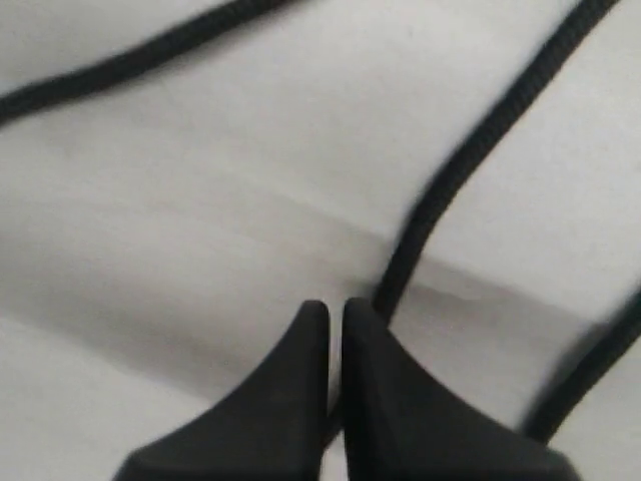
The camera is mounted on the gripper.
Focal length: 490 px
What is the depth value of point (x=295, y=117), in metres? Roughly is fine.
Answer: 0.14 m
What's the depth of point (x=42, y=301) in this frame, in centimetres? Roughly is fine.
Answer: 16 cm
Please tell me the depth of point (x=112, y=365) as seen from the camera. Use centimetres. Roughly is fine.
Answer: 17 cm
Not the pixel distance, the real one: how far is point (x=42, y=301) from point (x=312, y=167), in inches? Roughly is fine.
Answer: 4 in
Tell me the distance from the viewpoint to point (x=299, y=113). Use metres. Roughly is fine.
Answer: 0.14 m
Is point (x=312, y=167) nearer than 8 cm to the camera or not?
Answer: no
